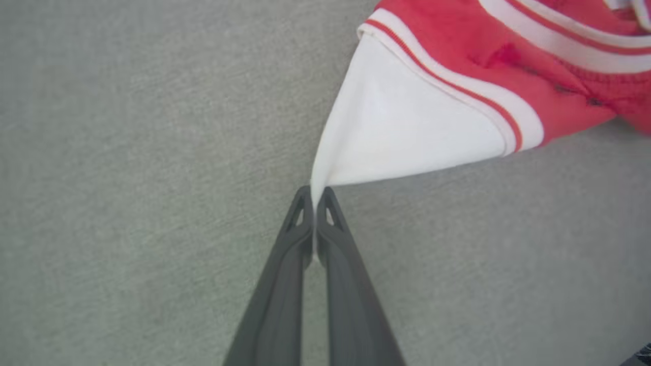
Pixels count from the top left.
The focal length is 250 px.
depth of the spot at pixel (62,314): 12.1 cm.
the spot at pixel (281,143) camera distance: 14.0 cm.
distance from the spot at pixel (62,314) to the garment at (407,126): 20.5 cm.
the spot at pixel (591,192) or the garment at (407,126) nearer camera: The garment at (407,126).
